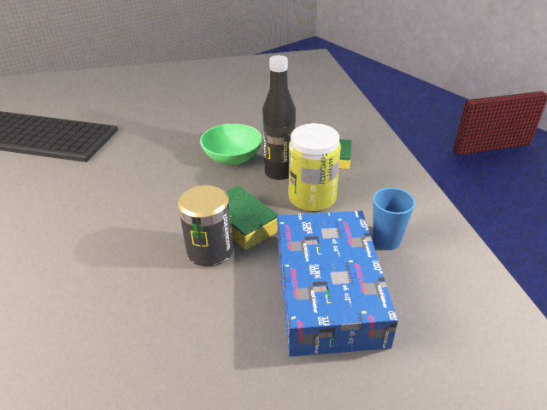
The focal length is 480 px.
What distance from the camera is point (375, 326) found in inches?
23.76

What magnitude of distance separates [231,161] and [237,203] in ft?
0.48

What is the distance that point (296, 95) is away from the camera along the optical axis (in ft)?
4.00

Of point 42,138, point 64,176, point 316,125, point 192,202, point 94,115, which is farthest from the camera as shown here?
point 94,115

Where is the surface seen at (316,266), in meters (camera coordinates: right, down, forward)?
(0.061, 0.087, 0.673)

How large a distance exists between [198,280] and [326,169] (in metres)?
0.27

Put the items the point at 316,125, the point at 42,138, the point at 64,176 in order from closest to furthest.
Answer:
the point at 316,125
the point at 64,176
the point at 42,138

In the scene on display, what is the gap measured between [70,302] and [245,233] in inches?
10.66

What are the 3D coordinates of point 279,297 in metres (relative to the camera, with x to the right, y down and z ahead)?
(0.009, 0.136, 0.710)

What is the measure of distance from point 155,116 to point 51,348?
62.5 cm

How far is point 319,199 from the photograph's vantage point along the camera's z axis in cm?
83.8

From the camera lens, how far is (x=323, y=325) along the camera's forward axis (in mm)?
595

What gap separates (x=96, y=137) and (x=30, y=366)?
0.54m

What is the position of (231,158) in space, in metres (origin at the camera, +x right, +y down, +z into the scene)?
(-0.081, -0.089, 0.932)

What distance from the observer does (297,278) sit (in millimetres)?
656

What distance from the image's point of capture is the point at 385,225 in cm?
74.4

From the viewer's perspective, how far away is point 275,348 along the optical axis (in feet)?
2.11

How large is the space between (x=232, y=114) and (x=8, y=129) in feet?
1.57

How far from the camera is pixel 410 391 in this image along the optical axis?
58.8 centimetres

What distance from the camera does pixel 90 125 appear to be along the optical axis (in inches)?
42.24

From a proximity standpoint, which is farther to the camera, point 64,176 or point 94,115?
point 94,115

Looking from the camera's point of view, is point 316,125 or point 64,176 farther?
point 64,176

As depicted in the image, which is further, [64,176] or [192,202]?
[64,176]
